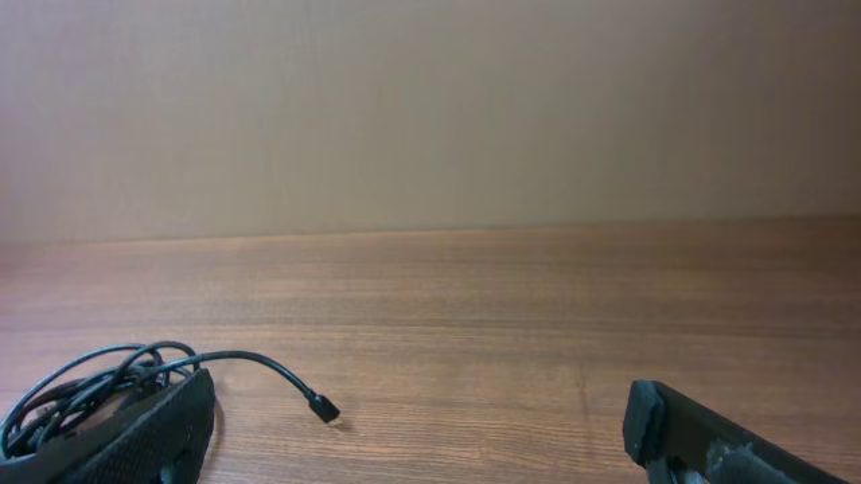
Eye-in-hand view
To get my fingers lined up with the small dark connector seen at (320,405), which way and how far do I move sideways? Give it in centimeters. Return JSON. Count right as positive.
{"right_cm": -7.9}
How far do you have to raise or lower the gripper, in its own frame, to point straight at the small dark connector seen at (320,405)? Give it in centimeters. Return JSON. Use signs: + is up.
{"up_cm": -17.2}
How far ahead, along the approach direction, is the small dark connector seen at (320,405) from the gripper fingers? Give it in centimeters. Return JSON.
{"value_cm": 16.9}
